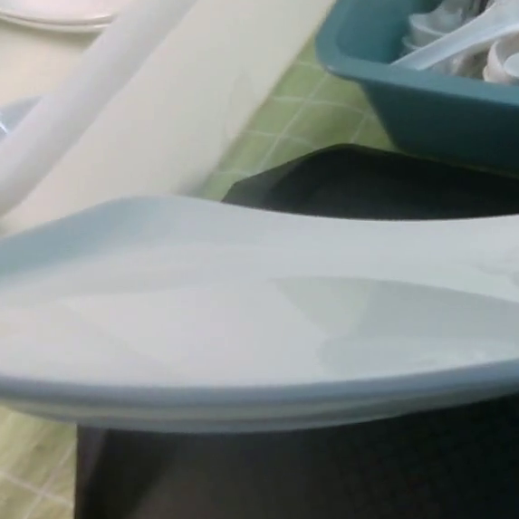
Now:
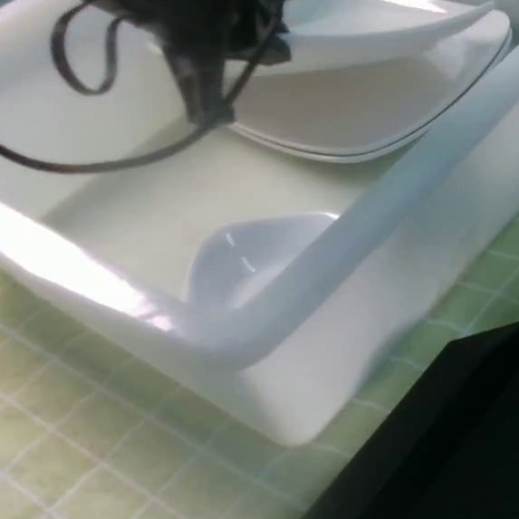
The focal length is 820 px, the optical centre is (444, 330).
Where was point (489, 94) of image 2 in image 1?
out of view
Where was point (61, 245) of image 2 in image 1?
out of view
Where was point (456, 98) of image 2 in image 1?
out of view
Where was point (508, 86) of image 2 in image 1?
out of view
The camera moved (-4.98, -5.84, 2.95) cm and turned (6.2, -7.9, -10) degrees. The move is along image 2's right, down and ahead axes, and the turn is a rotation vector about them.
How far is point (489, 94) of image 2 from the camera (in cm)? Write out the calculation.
Same point in image 1: out of view, so can't triangulate
Estimated depth ≈ 47.6 cm
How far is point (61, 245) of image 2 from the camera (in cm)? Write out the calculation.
Same point in image 1: out of view, so can't triangulate
Estimated depth ≈ 43.5 cm
